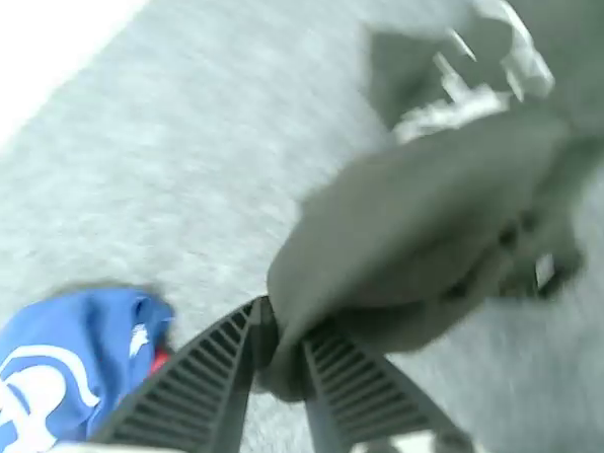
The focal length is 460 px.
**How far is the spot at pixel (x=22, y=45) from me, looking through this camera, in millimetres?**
412

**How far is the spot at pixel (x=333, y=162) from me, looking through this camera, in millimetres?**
339

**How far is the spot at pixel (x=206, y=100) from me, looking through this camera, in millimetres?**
385

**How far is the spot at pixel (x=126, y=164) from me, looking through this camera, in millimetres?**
400

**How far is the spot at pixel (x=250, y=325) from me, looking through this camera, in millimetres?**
119

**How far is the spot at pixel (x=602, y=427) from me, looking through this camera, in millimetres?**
258

